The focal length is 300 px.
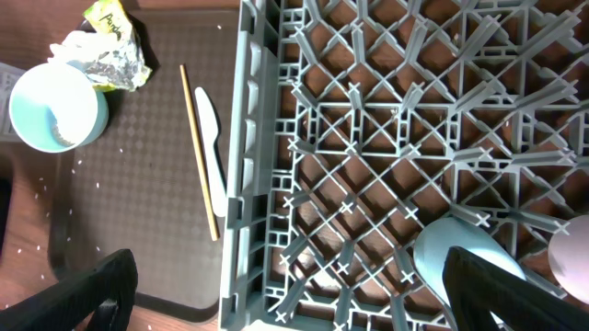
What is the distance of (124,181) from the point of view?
427 mm

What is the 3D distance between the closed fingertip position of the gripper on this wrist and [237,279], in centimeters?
22.8

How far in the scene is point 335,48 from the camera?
1.156 ft

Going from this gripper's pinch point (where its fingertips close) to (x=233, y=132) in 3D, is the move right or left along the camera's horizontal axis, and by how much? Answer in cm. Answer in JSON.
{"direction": "left", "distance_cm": 5.5}

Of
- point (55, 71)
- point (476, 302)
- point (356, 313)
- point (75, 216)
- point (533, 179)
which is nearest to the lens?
point (476, 302)

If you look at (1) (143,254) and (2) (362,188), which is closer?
(2) (362,188)

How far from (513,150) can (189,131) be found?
1.236 ft

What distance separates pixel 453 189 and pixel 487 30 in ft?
0.50

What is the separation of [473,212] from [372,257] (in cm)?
12.4

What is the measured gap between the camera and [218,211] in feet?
1.26

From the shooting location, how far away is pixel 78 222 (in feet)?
1.47

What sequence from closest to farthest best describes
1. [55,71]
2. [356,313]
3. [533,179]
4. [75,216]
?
[533,179], [356,313], [55,71], [75,216]

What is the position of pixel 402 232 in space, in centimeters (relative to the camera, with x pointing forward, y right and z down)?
(32.8, 12.2, 7.5)

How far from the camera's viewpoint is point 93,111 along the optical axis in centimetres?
42.7

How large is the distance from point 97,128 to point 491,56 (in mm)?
488

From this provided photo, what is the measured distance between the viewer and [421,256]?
260 millimetres

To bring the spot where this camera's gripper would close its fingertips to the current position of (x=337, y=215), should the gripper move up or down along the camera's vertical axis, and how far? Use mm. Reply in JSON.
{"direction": "down", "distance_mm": 25}

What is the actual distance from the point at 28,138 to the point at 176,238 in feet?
0.80

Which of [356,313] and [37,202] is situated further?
[37,202]

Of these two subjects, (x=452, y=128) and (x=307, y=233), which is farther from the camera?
(x=307, y=233)

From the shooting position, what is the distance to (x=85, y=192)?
44.5 cm

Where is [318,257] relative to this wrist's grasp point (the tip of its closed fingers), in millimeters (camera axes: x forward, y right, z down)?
(247, 31, 73)

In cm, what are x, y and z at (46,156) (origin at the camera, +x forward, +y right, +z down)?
(47.1, -39.0, -1.1)

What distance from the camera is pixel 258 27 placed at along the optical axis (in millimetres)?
307

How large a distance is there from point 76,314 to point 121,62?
433 mm

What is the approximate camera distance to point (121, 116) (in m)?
0.43

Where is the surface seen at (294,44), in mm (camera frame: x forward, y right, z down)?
(362, 3, -145)
